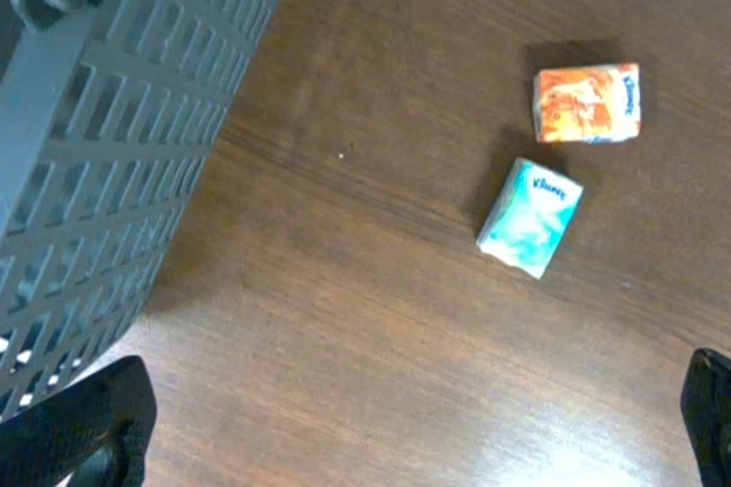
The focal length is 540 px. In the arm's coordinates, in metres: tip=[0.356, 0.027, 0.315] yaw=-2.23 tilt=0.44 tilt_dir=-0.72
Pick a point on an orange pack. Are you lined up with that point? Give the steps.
Orange pack: at (589, 108)
Going straight down, the gripper lands at: (408, 231)
Error right in the picture ≈ 0.132 m
Error up in the picture ≈ 0.094 m
Picture right, in the arm's axes = (cos(yaw), sin(yaw)) = (cos(-2.23), sin(-2.23)) = (-0.612, -0.790)
Picture up, in the arm's axes = (-sin(yaw), cos(yaw)) = (0.790, -0.612)
Move = error right × picture right + error up × picture up = 0.132 × (-0.612, -0.790) + 0.094 × (0.790, -0.612) = (-0.007, -0.162) m
Target = tip + move = (0.356, 0.027) + (-0.007, -0.162) = (0.349, -0.135) m
Distance to move = √((-0.007)² + (-0.162)²) = 0.162 m
Lined up (within 0.02 m)? 0.162 ≥ 0.02, so no
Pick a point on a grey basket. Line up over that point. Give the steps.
Grey basket: at (14, 149)
Going straight down, the gripper lands at: (408, 231)
Error right in the picture ≈ -0.127 m
Error up in the picture ≈ 0.046 m
Picture right, in the arm's axes = (cos(yaw), sin(yaw)) = (cos(-2.23), sin(-2.23)) = (-0.612, -0.790)
Picture up, in the arm's axes = (-sin(yaw), cos(yaw)) = (0.790, -0.612)
Move = error right × picture right + error up × picture up = -0.127 × (-0.612, -0.790) + 0.046 × (0.790, -0.612) = (0.114, 0.072) m
Target = tip + move = (0.356, 0.027) + (0.114, 0.072) = (0.470, 0.099) m
Distance to move = √(0.114² + 0.072²) = 0.135 m
Lined up to begin with (within 0.02 m)? 0.135 ≥ 0.02, so no
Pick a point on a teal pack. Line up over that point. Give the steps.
Teal pack: at (532, 211)
Going straight down, the gripper lands at: (408, 231)
Error right in the picture ≈ 0.090 m
Error up in the picture ≈ 0.018 m
Picture right, in the arm's axes = (cos(yaw), sin(yaw)) = (cos(-2.23), sin(-2.23)) = (-0.612, -0.790)
Picture up, in the arm's axes = (-sin(yaw), cos(yaw)) = (0.790, -0.612)
Move = error right × picture right + error up × picture up = 0.090 × (-0.612, -0.790) + 0.018 × (0.790, -0.612) = (-0.041, -0.082) m
Target = tip + move = (0.356, 0.027) + (-0.041, -0.082) = (0.315, -0.055) m
Distance to move = √((-0.041)² + (-0.082)²) = 0.092 m
Lined up to begin with (within 0.02 m)? 0.092 ≥ 0.02, so no
